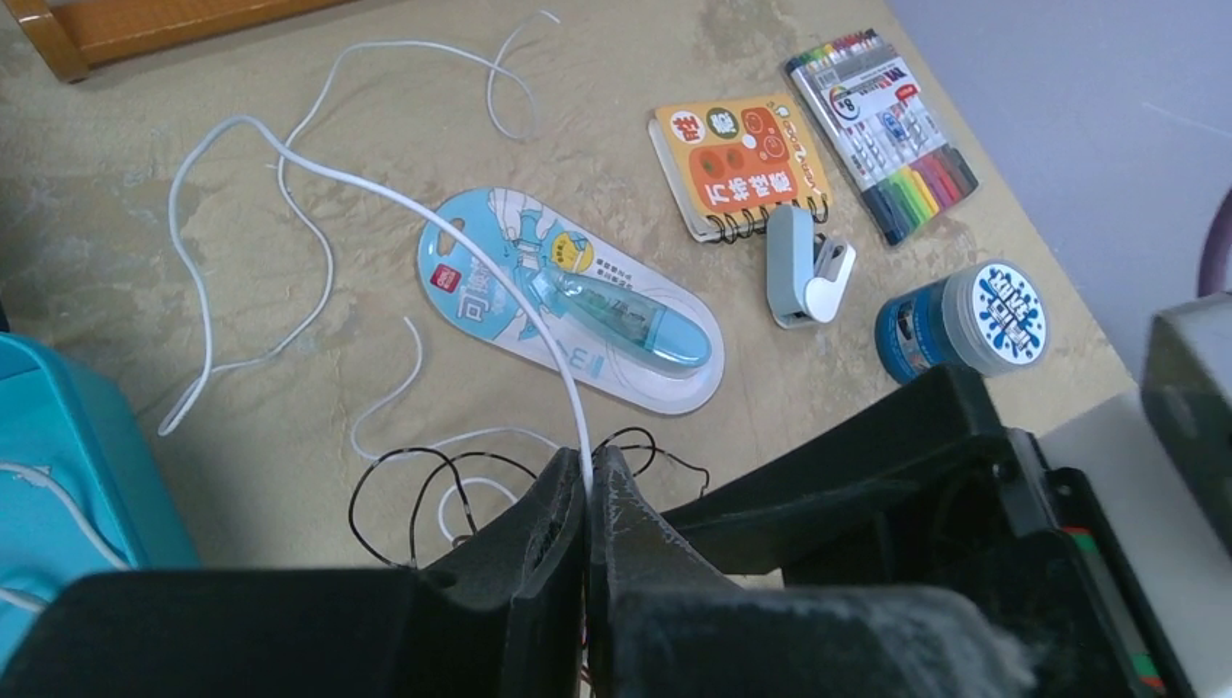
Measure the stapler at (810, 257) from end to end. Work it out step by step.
Actual size ≈ 6.3 cm
Opposite edges: (810, 213), (812, 322)
Apparent size = √((812 − 810)² + (322 − 213)²) = 109 px
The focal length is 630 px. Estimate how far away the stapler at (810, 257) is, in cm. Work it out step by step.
Distance from the camera = focal length × actual size / apparent size = 630 × 6.3 / 109 = 36.4 cm
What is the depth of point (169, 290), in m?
0.25
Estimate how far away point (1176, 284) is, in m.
0.48
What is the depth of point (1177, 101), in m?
0.42
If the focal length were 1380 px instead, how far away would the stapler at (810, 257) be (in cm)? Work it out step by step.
Distance from the camera = focal length × actual size / apparent size = 1380 × 6.3 / 109 = 79.8 cm
